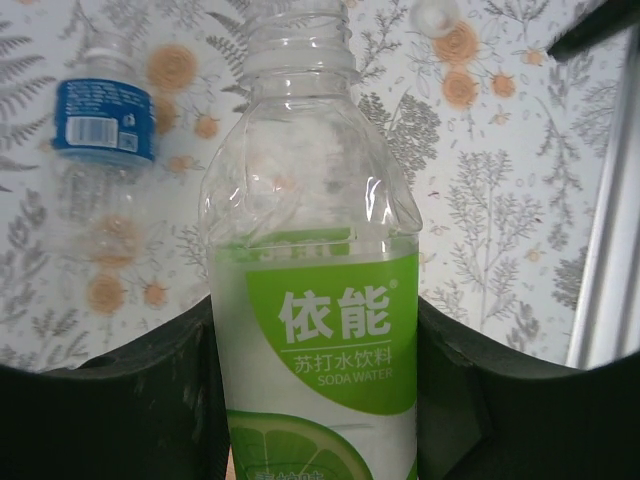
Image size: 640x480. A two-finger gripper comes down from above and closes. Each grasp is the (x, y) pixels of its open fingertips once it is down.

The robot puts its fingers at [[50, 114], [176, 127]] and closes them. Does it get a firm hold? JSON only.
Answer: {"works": true}

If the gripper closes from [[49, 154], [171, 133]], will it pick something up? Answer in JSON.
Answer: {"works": true}

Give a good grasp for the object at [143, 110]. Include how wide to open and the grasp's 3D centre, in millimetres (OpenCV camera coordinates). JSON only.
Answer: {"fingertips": [[102, 72], [112, 192]], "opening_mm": 89, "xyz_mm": [-150, -78, 279]}

